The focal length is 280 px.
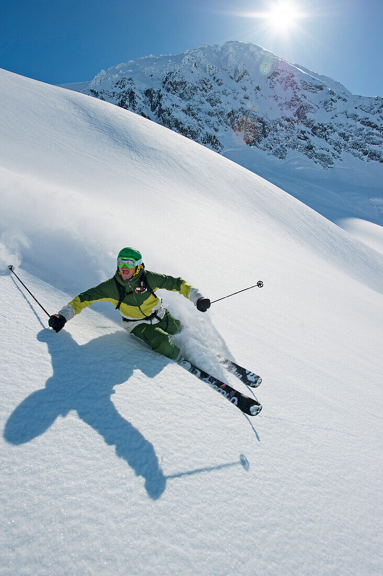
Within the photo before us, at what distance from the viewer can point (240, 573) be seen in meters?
1.32

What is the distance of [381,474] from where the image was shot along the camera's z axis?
88.2 inches

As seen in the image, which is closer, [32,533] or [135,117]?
[32,533]

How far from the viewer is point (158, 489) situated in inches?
60.7

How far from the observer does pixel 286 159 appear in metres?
68.1

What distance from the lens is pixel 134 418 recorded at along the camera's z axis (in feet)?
6.27

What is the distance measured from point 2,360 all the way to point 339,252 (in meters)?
13.3

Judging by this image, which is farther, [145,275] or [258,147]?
[258,147]

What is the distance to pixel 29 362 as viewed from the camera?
205cm

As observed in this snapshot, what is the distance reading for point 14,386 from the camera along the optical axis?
72.1 inches

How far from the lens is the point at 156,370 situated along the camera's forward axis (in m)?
2.50

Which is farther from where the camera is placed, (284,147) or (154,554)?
(284,147)

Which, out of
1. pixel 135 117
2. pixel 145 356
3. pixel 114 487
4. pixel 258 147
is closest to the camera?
pixel 114 487

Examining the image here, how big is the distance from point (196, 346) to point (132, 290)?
96cm

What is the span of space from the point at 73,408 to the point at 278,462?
144 cm

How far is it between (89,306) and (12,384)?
1572mm

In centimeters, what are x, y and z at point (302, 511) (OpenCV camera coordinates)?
(66, 134, 169)

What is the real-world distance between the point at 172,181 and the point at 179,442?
1001 cm

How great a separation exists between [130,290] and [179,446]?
1.71m

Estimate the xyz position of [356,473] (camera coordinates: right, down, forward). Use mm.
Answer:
(1249, 1408, 2141)

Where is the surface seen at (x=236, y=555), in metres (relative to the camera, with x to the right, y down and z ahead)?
(0.22, 1.31, 1.38)

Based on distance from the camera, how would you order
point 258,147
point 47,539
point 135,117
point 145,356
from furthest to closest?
1. point 258,147
2. point 135,117
3. point 145,356
4. point 47,539

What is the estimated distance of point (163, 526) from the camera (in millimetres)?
1374
